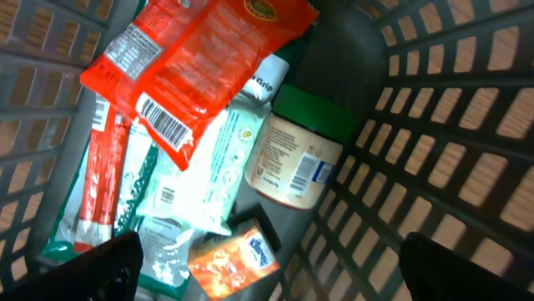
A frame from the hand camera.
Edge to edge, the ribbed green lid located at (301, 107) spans 0.023 m.
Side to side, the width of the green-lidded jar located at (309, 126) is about 0.061 m.
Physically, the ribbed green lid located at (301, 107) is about 0.062 m in length.
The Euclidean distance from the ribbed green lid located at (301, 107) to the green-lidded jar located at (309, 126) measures 0.015 m.
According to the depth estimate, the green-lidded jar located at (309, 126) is 0.192 m from the camera.
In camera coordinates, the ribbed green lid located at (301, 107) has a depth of 0.192 m.
